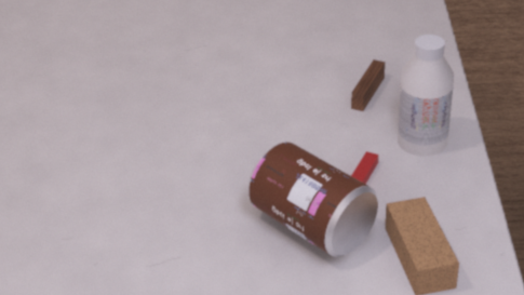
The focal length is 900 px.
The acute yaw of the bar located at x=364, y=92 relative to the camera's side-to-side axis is 65 degrees.
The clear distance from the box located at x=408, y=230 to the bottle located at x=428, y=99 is 11 cm.
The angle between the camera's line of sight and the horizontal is 38 degrees.
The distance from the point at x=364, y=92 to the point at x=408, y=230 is 25 cm.
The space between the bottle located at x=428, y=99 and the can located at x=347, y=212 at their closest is 12 cm.
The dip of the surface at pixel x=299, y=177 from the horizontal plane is 23 degrees.
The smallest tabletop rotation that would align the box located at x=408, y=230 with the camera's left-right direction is 79 degrees.
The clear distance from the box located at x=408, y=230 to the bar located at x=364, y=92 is 20 cm.
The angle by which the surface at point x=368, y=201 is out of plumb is 0 degrees.
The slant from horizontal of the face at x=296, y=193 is 46 degrees.
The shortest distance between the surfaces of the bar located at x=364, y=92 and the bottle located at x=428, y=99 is 6 cm.
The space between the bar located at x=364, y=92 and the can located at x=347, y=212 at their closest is 15 cm.
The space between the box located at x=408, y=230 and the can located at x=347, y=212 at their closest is 1 cm.
